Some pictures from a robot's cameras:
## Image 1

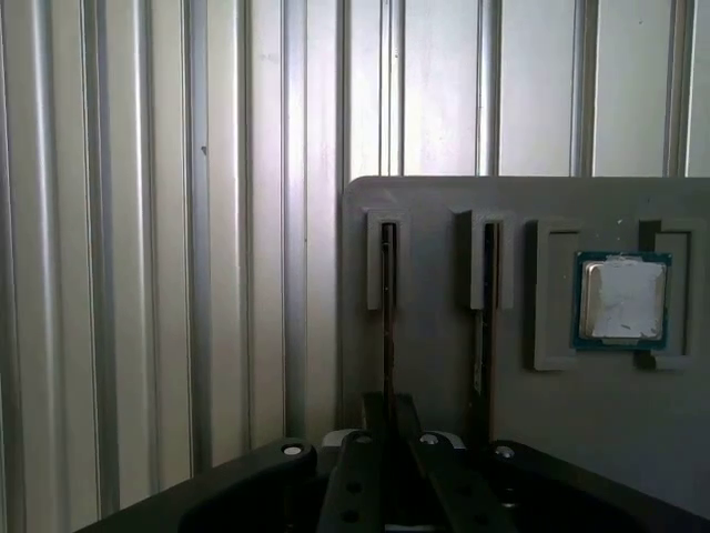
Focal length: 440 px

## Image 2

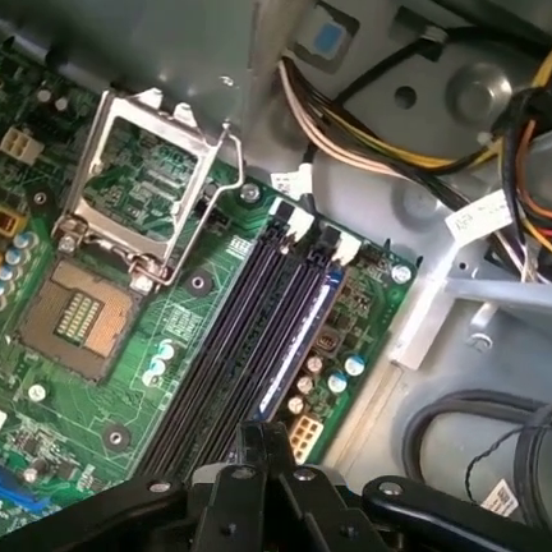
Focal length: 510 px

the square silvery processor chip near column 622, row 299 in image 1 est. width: 3.4 centimeters
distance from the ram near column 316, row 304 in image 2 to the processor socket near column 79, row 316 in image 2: 9.8 centimeters
